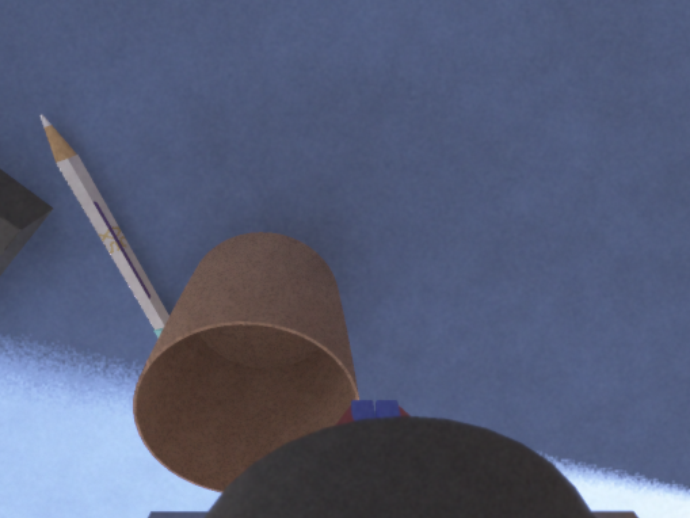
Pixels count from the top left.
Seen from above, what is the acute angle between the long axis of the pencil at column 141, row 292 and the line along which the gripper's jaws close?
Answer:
72°
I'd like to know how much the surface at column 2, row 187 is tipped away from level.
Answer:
90°
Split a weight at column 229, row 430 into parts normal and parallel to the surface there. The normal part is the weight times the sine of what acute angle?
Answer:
1°
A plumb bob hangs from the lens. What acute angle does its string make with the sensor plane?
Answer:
67°
